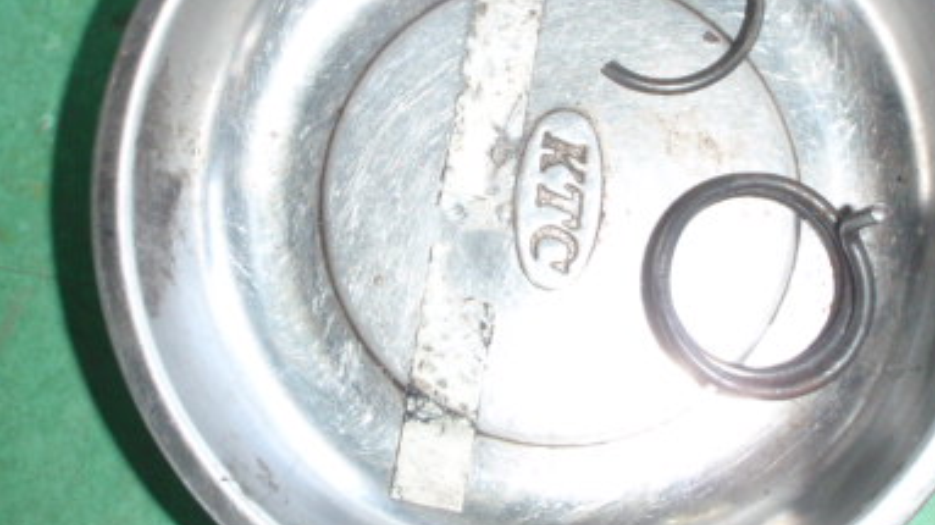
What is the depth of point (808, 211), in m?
0.217
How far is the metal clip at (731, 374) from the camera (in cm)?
22.3
